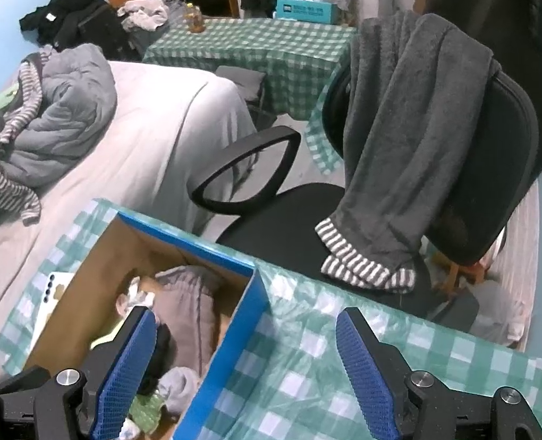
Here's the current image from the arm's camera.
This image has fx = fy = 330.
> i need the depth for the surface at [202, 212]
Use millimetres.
1286 millimetres
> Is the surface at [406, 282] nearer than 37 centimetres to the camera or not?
No
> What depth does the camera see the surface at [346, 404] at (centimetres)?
36.2 centimetres
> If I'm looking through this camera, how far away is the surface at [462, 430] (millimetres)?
67 millimetres
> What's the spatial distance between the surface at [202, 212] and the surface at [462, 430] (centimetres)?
126.5 centimetres
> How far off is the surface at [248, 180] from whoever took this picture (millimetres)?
1490 millimetres
